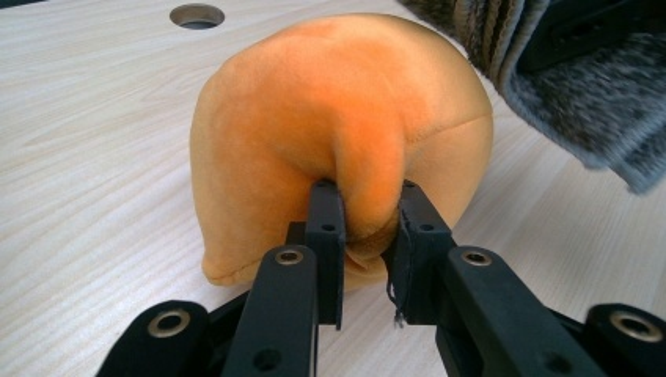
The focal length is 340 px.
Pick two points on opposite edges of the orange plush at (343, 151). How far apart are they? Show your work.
Real size ≈ 10.0 cm
Endpoints: (190, 151), (489, 151)
Size in pixels = 489 − 190 = 299 px
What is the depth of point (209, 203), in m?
0.117
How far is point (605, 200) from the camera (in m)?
0.250
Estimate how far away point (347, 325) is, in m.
0.167
